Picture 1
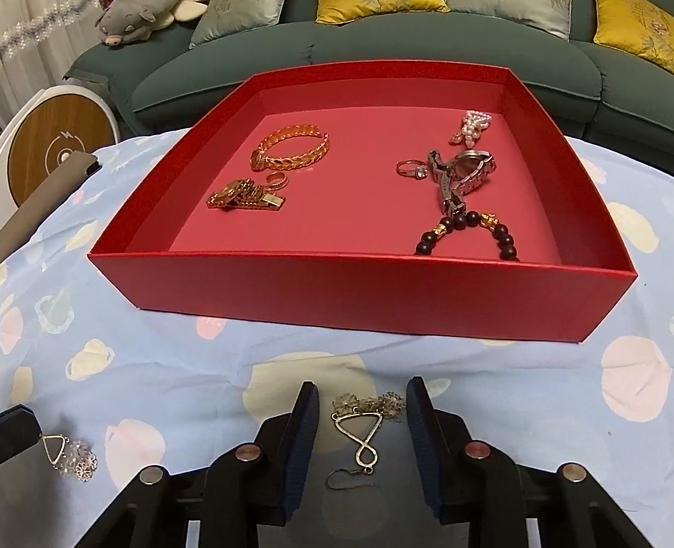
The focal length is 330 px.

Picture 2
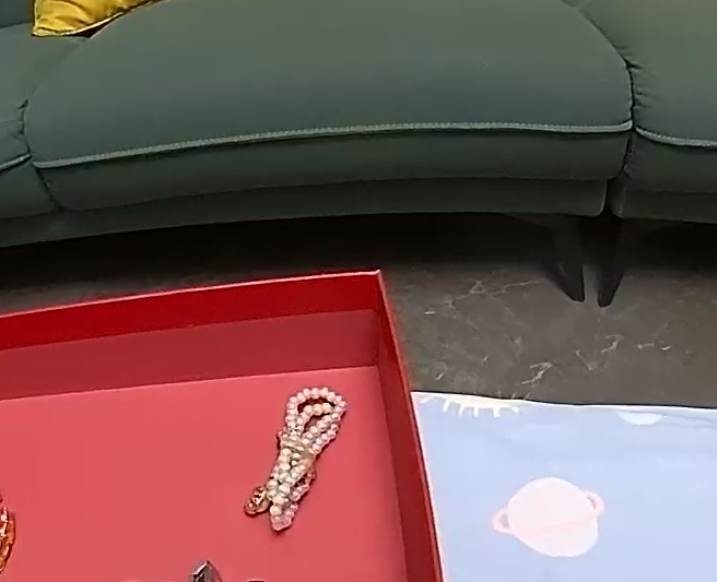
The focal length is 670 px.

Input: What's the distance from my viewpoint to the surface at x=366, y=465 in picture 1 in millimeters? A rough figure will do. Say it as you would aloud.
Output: one hundred four millimetres
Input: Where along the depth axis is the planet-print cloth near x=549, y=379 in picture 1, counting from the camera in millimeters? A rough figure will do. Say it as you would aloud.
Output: one hundred ten millimetres
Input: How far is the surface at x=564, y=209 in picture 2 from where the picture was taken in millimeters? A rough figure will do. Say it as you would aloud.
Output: eight hundred twenty-eight millimetres
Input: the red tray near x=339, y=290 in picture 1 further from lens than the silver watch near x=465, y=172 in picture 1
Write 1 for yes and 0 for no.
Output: 0
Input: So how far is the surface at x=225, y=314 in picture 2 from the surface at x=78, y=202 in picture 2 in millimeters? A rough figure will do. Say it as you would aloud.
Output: five hundred ninety-two millimetres
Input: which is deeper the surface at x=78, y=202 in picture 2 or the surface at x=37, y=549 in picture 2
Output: the surface at x=78, y=202 in picture 2
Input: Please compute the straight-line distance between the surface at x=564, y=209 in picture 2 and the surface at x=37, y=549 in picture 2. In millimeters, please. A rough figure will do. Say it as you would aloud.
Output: seven hundred fifty millimetres
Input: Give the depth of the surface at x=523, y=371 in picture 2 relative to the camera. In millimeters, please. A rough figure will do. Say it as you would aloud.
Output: eight hundred thirty-nine millimetres
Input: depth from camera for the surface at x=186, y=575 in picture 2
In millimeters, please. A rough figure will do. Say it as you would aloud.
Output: two hundred nine millimetres
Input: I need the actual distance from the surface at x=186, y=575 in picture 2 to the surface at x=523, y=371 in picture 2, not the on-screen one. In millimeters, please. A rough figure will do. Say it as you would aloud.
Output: six hundred eighty-four millimetres
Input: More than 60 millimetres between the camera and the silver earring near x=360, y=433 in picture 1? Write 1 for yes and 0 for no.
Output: 1
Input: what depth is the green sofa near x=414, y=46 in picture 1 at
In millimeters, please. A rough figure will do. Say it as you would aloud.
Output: six hundred nine millimetres
